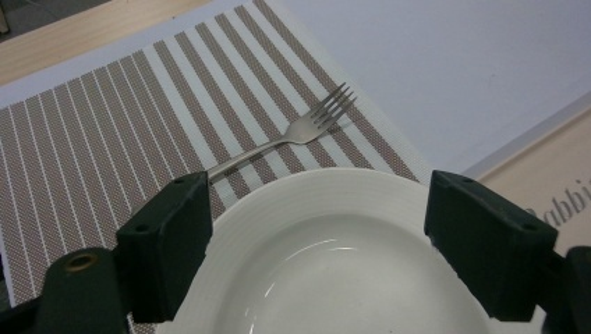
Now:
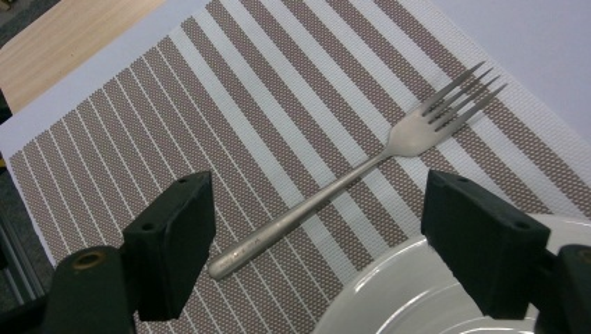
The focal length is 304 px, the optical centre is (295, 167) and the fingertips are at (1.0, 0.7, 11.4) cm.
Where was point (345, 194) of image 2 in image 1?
[249, 166]
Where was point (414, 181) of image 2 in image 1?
[300, 160]
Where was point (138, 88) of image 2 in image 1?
[109, 81]
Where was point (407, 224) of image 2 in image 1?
[291, 189]
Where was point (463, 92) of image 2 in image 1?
[335, 101]
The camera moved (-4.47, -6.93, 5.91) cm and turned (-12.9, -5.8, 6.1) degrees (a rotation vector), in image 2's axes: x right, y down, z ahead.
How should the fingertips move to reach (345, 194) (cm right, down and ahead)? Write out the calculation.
Same point in image 1: (249, 166)
Lens distortion: small
With the camera's turn undone = (249, 166) rotated by (12.9, 5.8, -6.1) degrees = (276, 100)
Parallax in y = 100 - 194 = -94 px
Pixels from centre = 100 - 167 = -67 px
Depth = (focal length × move down - pixels from centre × move ahead) / parallax = (304 × (-6.93) - (-67) × 5.91) / (-94) = (-2106.72 - (-395.97)) / (-94) = -1710.75 / (-94) = 18.2 cm
Right of the camera = (x - centre x) × depth / focal length = (345 - 295) × 18.2 / 304 = 3.0 cm
Down from the camera = (y - centre y) × depth / focal length = (194 - 167) × 18.2 / 304 = 1.6 cm
From the fingertips = (right, down, depth) - fingertips = (3.0, 1.6, 18.2) - (1.0, 0.7, 11.4) = (2.0, 0.9, 6.8) cm
Would the fingertips close on that exact spot? no
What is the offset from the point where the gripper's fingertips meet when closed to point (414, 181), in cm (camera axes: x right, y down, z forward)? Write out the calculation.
Same point in image 1: (300, 160)
Lens distortion: small
With the camera's turn undone = (300, 160) rotated by (12.9, 5.8, -6.1) degrees = (327, 88)
Parallax in y = 88 - 181 = -93 px
Pixels from centre = 88 - 167 = -79 px
Depth = (focal length × move down - pixels from centre × move ahead) / parallax = (304 × (-6.93) - (-79) × 5.91) / (-93) = (-2106.72 - (-466.89)) / (-93) = -1639.83 / (-93) = 17.6 cm
Right of the camera = (x - centre x) × depth / focal length = (414 - 295) × 17.6 / 304 = 6.9 cm
Down from the camera = (y - centre y) × depth / focal length = (181 - 167) × 17.6 / 304 = 0.8 cm
From the fingertips = (right, down, depth) - fingertips = (6.9, 0.8, 17.6) - (1.0, 0.7, 11.4) = (5.9, 0.1, 6.2) cm
Would the fingertips close on that exact spot? no
